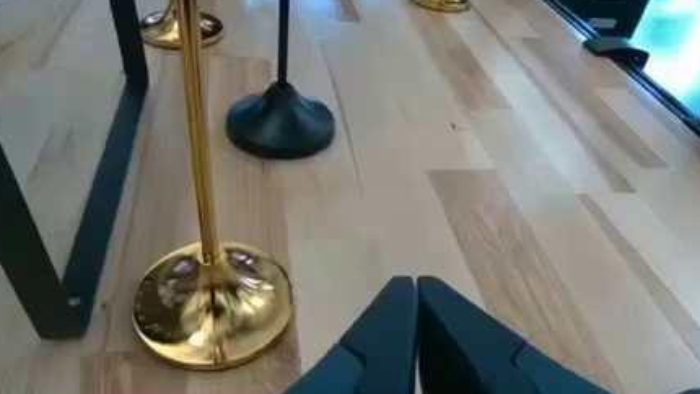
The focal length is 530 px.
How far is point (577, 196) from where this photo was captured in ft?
1.103

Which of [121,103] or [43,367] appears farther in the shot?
[121,103]

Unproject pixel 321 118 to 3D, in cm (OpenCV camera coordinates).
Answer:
(-1.8, -5.2, 35.3)

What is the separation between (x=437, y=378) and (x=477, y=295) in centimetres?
18.8

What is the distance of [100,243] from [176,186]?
0.055 meters

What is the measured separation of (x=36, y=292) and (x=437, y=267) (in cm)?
17.9

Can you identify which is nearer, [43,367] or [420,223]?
[43,367]

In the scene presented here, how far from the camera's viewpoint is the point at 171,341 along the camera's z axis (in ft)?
0.714

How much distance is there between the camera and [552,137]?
38.9 centimetres

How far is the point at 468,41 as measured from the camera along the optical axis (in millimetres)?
510

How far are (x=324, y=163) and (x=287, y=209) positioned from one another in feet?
0.162

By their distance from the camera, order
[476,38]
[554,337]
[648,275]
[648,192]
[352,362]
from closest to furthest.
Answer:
[352,362]
[554,337]
[648,275]
[648,192]
[476,38]

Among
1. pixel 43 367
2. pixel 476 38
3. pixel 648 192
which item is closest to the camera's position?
pixel 43 367

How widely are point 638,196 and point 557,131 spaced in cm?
8.1

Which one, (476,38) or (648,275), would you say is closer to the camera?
(648,275)

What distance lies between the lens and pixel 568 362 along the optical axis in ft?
0.776

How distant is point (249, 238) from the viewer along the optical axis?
277 mm

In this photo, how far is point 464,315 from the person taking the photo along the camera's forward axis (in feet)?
0.275

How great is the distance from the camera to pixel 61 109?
0.347m

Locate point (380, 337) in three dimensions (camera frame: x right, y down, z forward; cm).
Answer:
(0.4, 2.1, 7.6)

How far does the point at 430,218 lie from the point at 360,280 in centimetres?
6.5

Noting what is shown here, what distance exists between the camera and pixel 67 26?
0.440m

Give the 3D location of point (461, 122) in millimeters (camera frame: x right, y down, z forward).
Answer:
(83, -55, 390)
